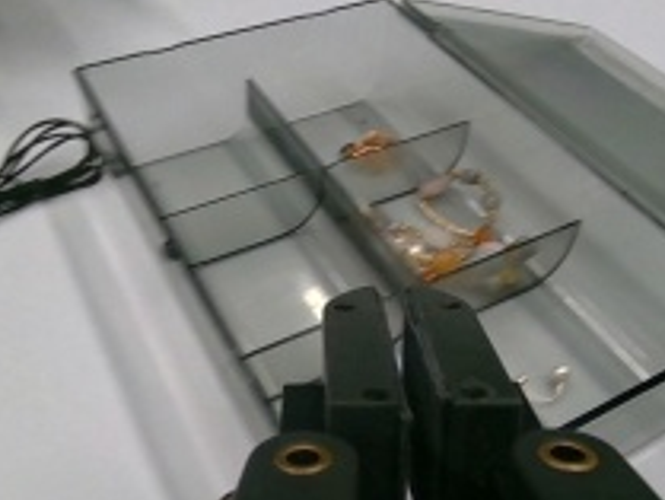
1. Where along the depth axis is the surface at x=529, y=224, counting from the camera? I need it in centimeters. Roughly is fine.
about 24 centimeters
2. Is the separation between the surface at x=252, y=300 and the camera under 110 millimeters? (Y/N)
N
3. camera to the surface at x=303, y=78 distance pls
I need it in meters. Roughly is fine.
about 0.28 meters
